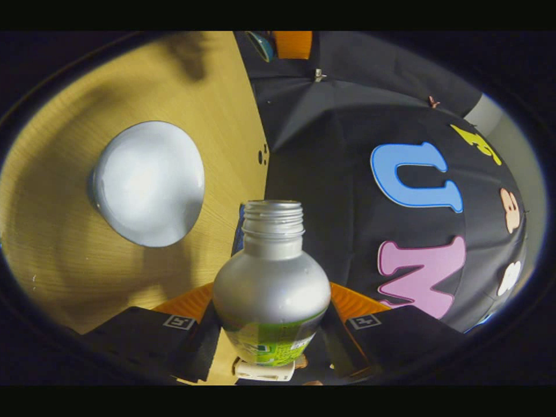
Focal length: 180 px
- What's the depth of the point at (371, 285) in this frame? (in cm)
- It's 34.9 centimetres away.
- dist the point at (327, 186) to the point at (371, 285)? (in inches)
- Somewhere around 13.1 inches.
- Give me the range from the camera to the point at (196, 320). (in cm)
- Depth: 6.4 centimetres.
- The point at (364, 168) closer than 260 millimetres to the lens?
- No
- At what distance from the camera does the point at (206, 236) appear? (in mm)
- 223 millimetres, roughly.
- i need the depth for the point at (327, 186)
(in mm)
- It's 492 millimetres away.
